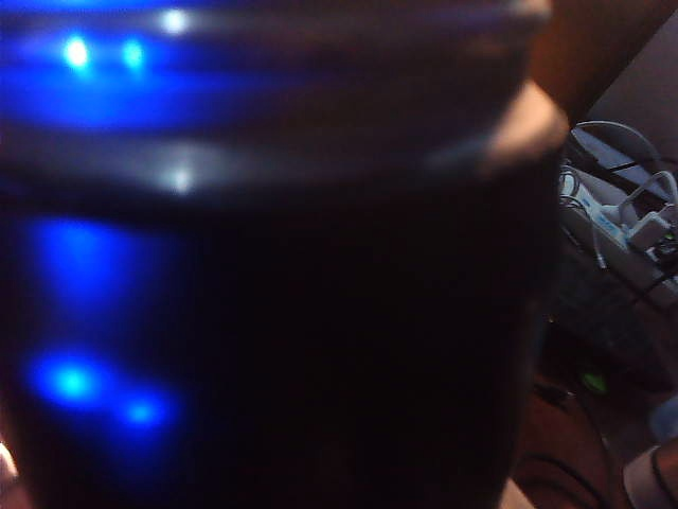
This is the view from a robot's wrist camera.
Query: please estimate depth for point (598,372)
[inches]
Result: 16.2
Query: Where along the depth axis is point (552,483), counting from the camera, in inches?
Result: 12.3
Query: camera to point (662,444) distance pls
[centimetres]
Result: 33.9
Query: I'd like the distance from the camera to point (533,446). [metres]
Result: 0.326
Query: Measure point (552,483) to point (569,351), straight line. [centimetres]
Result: 12.4
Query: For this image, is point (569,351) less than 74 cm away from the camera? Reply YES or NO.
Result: YES.
